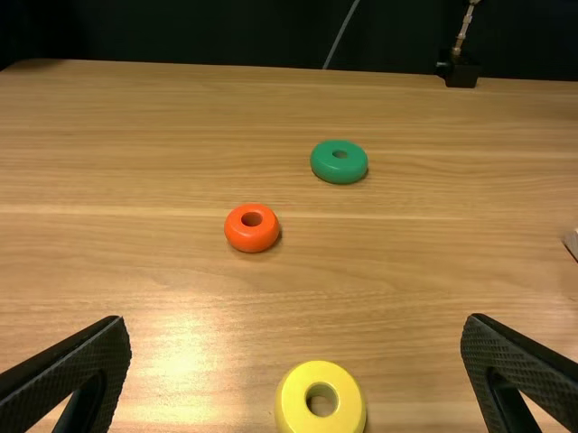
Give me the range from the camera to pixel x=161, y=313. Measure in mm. 234 mm
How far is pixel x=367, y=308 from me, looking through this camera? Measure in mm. 246 mm
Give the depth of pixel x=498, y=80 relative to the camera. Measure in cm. 58 cm
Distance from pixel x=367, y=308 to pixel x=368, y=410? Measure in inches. 3 in
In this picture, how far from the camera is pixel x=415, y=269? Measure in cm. 27 cm
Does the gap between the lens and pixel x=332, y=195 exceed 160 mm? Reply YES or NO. YES
